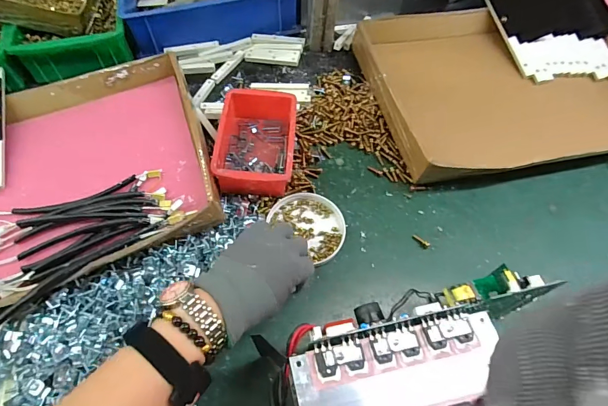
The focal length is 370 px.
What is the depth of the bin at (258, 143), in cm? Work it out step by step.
Edge pixels: (254, 89), (255, 195)
Physical span ≈ 14.3 cm
Apparent span = sqrt((255 - 254)^2 + (195 - 89)^2) = 106 px
Depth = focal length * physical span / apparent span = 370 * 14.3 / 106 = 49.9 cm
